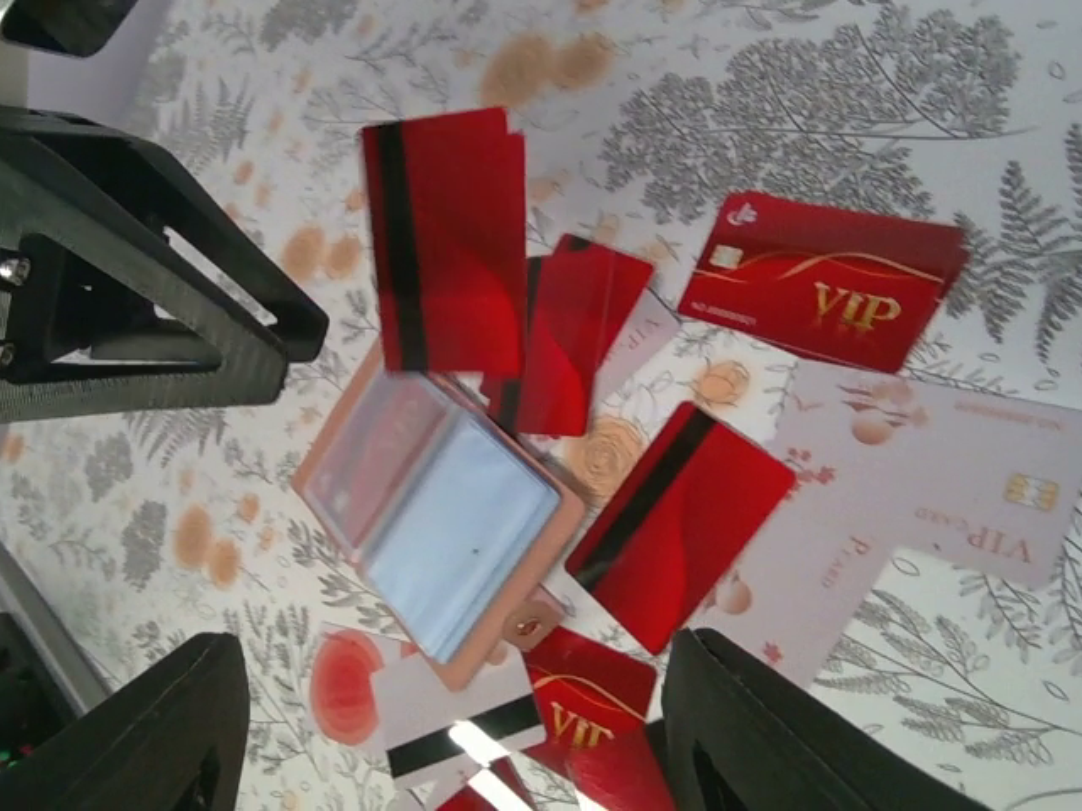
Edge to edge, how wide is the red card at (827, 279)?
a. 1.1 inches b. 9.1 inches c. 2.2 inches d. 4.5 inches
c
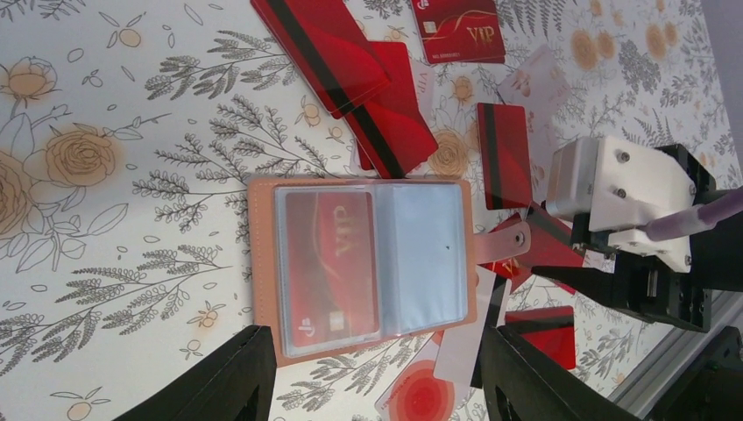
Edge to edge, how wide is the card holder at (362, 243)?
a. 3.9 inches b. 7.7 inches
a
